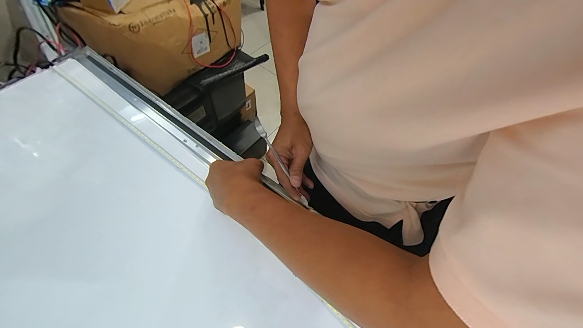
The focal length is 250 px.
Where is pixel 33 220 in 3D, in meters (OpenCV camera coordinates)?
(-1.030, 0.226, 0.980)

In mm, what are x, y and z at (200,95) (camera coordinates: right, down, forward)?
(-308, -231, 826)

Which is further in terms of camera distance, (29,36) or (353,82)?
(29,36)

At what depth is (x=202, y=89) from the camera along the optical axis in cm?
82.0

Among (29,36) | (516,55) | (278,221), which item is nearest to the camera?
(516,55)

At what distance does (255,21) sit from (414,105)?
7.460 ft

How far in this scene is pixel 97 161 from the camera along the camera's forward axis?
41.17 inches

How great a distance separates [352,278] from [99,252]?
1.622m

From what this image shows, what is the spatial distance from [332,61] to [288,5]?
181 millimetres

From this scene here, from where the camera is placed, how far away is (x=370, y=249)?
184 millimetres

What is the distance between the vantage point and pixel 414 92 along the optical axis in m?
0.157

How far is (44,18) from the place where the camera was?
62.2cm

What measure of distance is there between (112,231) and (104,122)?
28.49 inches

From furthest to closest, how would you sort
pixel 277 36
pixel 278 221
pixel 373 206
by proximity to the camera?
1. pixel 373 206
2. pixel 277 36
3. pixel 278 221

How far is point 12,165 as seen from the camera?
2.575ft

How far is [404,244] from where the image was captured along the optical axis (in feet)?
1.451

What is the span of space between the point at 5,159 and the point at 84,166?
27.5 cm

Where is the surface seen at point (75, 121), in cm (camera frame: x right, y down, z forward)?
(-72.7, -14.5, 82.8)

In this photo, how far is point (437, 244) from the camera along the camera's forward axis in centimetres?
14.8

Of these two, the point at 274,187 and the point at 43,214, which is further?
the point at 43,214

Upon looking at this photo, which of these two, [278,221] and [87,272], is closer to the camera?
[278,221]

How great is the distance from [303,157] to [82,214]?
1286 mm

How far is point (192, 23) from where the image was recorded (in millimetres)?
715
